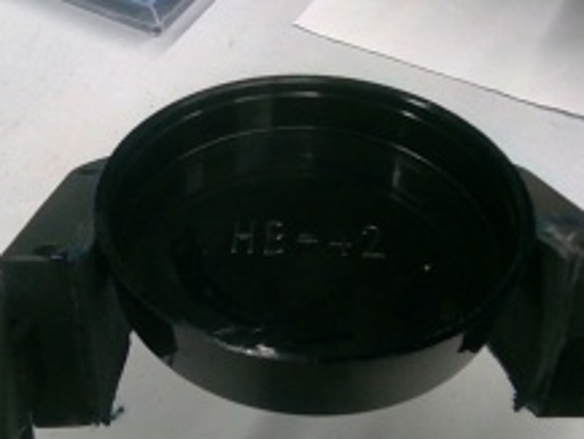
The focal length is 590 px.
(1) camera to the surface at (488, 76) distance pls
Solution: 18.3 cm
(2) camera to the surface at (544, 391) distance pls
Solution: 8.4 cm
(3) camera to the surface at (466, 60) distance pls
Solution: 18.7 cm
